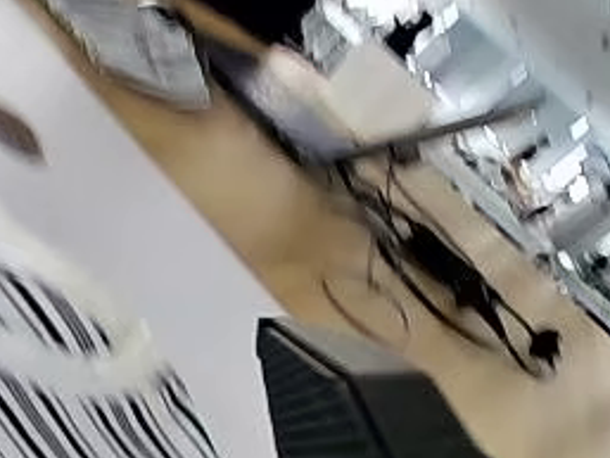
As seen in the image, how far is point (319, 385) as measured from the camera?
84 mm

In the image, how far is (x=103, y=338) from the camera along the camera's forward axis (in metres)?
0.285

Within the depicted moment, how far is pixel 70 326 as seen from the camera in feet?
0.894

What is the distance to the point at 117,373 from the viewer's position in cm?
27.5

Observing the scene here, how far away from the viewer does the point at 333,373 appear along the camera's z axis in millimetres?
82

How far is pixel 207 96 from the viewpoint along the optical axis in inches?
26.09

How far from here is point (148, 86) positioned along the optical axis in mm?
577

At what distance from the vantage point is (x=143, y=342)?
1.002 ft
